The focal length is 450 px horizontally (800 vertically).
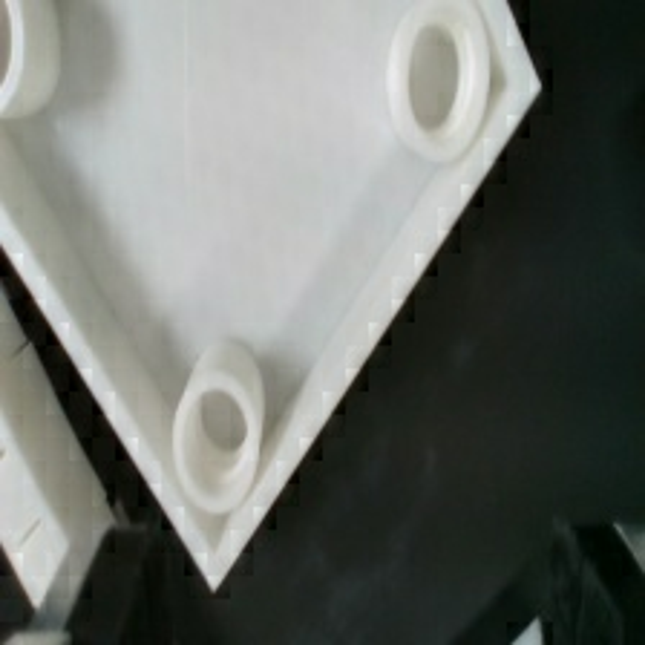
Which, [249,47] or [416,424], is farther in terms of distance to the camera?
[416,424]

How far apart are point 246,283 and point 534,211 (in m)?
0.13

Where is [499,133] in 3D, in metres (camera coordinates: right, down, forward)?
(0.063, -0.038, 0.166)

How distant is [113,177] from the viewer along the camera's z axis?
0.19 metres

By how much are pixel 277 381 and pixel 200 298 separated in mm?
39

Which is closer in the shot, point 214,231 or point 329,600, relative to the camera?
point 214,231

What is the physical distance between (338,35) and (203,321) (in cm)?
8.8

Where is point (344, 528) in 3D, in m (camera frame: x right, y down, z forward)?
(0.008, 0.057, 0.217)

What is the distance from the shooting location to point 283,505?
0.701ft

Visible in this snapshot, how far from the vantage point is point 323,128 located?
0.19m

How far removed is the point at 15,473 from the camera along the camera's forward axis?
17.7 centimetres

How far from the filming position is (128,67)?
0.18 meters

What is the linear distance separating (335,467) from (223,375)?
0.07m

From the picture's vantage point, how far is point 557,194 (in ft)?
0.66

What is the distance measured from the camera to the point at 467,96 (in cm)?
17.0

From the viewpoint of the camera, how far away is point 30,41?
164 millimetres

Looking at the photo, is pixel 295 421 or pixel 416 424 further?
pixel 416 424

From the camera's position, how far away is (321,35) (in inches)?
7.20

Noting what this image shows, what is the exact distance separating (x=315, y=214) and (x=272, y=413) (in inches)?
2.11

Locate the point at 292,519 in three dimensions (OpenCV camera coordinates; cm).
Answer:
(-1.7, 5.4, 21.5)

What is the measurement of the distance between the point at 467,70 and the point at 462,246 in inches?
1.81
